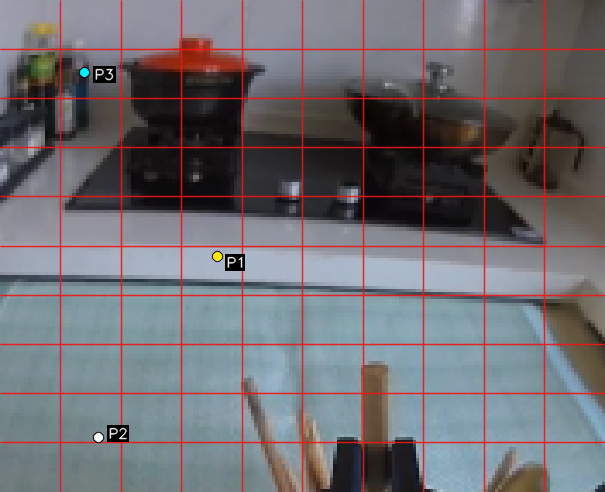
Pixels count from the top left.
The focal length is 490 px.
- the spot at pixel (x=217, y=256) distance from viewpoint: 59.7cm
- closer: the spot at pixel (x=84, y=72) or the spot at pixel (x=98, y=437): the spot at pixel (x=98, y=437)
